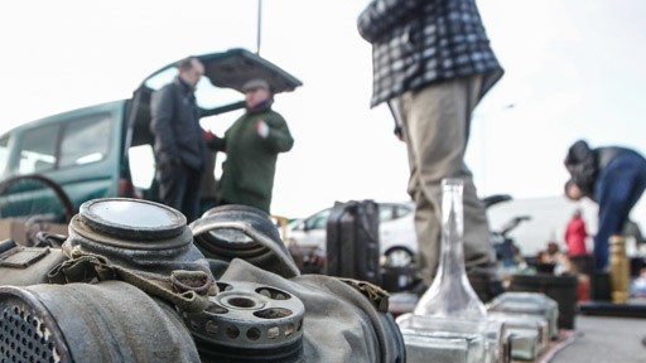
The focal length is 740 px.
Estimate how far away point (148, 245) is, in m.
1.277
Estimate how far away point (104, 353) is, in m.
1.060
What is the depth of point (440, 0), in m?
2.911
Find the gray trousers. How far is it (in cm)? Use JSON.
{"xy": [440, 161], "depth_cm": 295.8}
